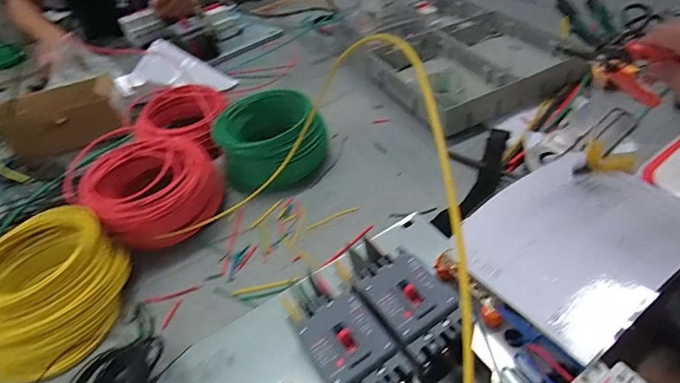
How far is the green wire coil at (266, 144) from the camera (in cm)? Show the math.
Endpoints: (212, 140), (328, 140)
Actual size ≈ 20.7 cm
Size in pixels = 328 − 212 = 116 px
Focal length ≈ 420 px
Depth = focal length × actual size ÷ size in pixels = 420 × 20.7 ÷ 116 = 74.9 cm
